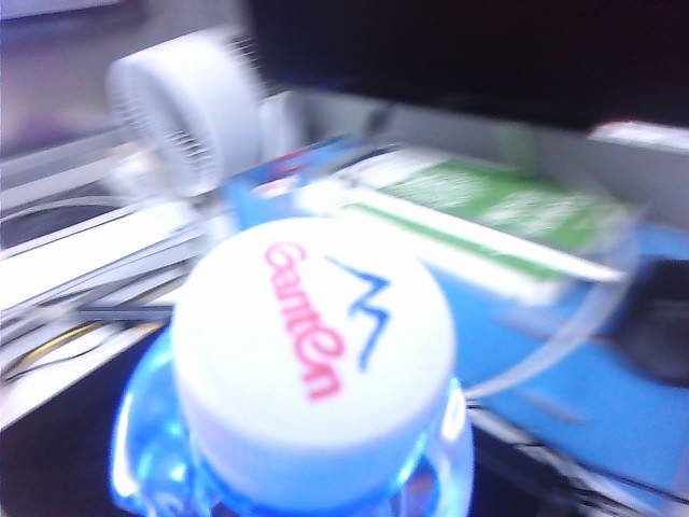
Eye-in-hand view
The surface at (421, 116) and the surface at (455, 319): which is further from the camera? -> The surface at (421, 116).
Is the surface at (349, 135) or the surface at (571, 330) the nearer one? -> The surface at (571, 330).
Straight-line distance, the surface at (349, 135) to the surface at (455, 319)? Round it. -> 0.35 m.
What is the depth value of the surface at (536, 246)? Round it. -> 0.39 m.
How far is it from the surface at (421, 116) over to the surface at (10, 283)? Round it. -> 0.52 m.
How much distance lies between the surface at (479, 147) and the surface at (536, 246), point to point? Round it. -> 0.17 m.
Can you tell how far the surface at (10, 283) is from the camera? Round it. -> 0.58 m.
